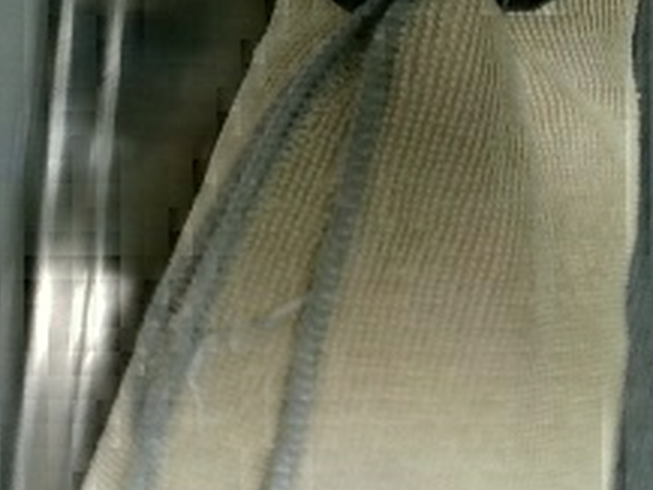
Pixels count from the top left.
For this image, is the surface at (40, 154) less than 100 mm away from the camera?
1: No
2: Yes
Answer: 1
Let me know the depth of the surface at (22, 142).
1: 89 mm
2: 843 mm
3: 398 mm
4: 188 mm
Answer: 4
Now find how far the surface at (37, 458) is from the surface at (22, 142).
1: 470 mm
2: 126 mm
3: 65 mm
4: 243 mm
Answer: 3
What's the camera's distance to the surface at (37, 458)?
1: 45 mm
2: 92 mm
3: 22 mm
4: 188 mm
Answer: 4
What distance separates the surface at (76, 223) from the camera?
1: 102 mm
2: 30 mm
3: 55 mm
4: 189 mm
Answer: 4
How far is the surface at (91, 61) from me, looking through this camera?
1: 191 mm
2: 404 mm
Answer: 1
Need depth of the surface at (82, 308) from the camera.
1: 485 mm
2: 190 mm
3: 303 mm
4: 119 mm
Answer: 2
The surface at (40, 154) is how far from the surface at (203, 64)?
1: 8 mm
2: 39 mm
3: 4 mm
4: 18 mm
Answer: 2
